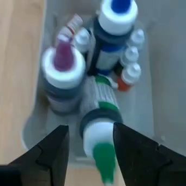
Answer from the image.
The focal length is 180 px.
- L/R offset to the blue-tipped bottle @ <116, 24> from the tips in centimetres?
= 2.0 right
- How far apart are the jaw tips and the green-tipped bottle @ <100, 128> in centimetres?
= 1.1
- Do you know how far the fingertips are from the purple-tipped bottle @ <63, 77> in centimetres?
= 3.8
